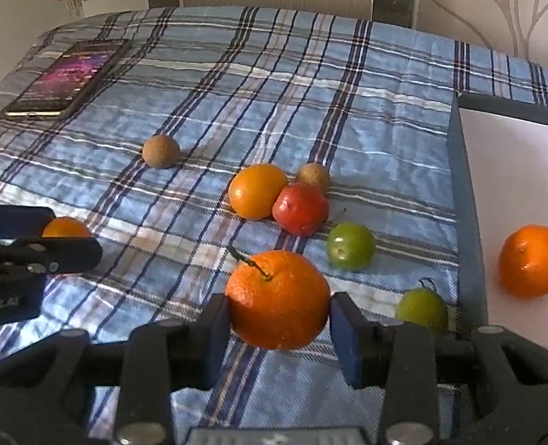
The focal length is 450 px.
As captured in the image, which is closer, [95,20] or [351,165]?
[351,165]

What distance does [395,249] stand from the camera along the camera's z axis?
0.260 metres

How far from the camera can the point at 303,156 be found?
323mm

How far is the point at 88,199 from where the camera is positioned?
0.975ft

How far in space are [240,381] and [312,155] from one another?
0.180m

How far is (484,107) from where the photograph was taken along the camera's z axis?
1.032 ft

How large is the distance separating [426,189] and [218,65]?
0.246 metres

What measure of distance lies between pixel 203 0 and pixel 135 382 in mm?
638

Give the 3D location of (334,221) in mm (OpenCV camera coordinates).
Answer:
(37, -1, 278)

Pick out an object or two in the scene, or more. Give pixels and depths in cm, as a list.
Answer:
- box (466,208): 23.8 cm
- phone (68,76): 41.9 cm

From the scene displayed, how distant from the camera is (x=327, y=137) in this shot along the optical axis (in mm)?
339

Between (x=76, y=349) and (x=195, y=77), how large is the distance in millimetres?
377

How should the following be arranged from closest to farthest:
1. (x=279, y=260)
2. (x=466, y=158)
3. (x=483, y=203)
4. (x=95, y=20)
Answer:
(x=279, y=260), (x=466, y=158), (x=483, y=203), (x=95, y=20)

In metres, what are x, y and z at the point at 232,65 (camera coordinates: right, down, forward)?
(-0.041, -0.153, 0.428)

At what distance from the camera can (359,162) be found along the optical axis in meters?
0.317

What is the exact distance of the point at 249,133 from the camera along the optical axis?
34.7 centimetres

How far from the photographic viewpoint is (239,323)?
14.2 centimetres

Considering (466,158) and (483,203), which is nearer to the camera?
(466,158)
